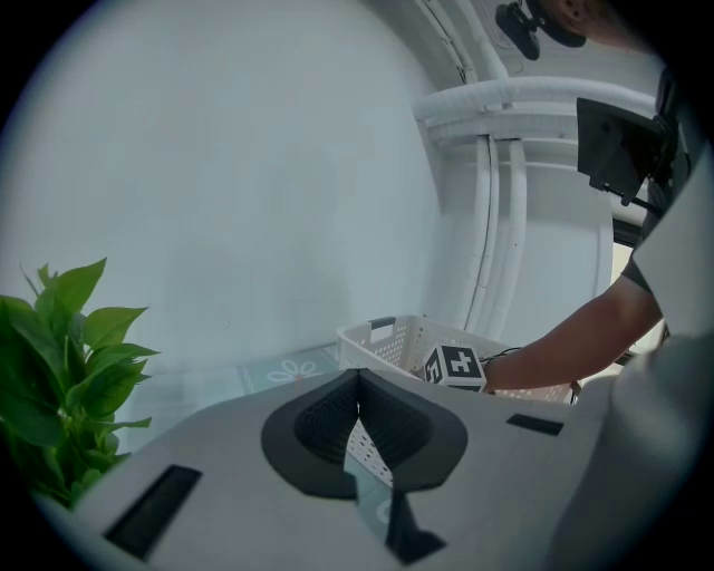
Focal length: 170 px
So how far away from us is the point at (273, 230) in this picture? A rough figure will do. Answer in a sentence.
The point at (273, 230) sits 41 cm from the camera.
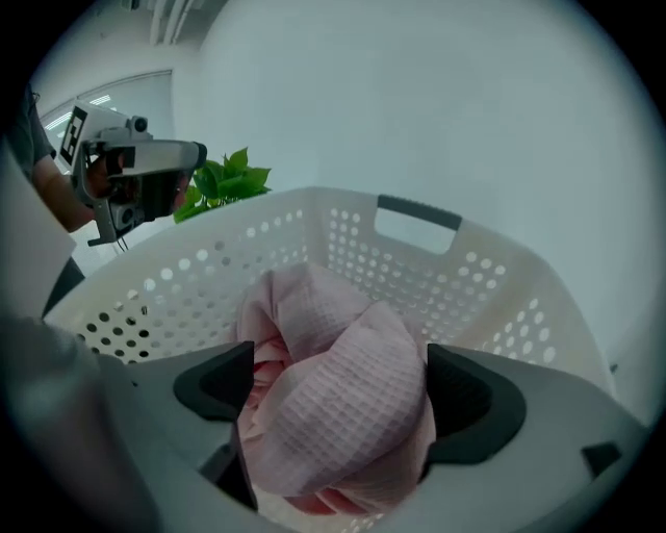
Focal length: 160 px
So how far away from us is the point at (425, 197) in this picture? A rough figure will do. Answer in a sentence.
The point at (425, 197) sits 36 cm from the camera.
